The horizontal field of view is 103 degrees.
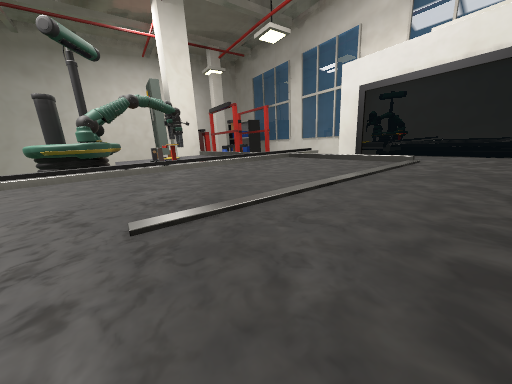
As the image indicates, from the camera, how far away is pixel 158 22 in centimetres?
398.8

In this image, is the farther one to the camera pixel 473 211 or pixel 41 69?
pixel 41 69

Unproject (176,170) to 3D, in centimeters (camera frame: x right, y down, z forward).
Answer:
(-42.6, -11.5, 109.5)

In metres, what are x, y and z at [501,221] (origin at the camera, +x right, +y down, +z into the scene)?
(0.349, 0.042, 0.290)

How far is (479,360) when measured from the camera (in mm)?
117

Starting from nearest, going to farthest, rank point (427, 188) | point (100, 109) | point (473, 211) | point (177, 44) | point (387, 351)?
1. point (387, 351)
2. point (473, 211)
3. point (427, 188)
4. point (100, 109)
5. point (177, 44)

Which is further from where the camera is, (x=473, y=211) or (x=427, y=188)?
(x=427, y=188)

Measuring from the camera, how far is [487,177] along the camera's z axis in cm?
55.8

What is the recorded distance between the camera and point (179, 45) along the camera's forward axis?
420.6 cm

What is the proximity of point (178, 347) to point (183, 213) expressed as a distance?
9.99 inches

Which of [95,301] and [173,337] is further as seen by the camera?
[95,301]

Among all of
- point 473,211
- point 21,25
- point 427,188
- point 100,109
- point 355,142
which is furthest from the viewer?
point 21,25

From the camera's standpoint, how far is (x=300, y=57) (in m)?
5.59

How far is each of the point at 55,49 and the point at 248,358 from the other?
27.777 feet

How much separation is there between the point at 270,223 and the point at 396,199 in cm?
27.7

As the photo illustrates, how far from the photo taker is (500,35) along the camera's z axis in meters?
1.27

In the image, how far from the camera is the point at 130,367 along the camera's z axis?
0.12 metres

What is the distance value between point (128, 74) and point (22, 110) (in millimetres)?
2810

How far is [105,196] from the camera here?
0.58 metres

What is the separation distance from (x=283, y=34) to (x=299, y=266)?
5399 millimetres

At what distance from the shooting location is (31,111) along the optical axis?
5380 mm

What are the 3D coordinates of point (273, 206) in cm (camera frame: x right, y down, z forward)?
(3.5, 2.9, 41.1)

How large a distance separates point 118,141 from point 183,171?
6.99 meters
